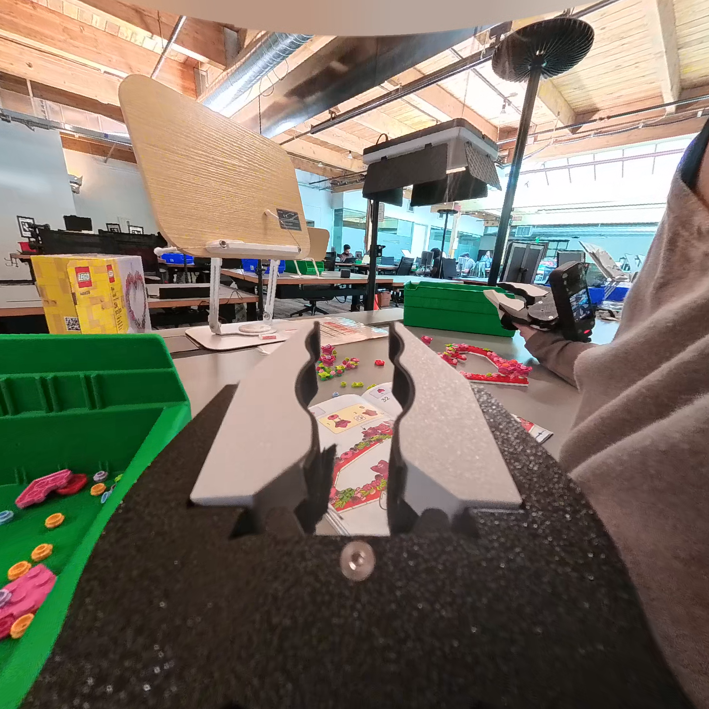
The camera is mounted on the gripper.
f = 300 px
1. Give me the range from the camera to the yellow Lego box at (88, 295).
12.1in
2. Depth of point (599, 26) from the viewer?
125.9in
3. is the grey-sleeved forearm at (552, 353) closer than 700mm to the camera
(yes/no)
Yes
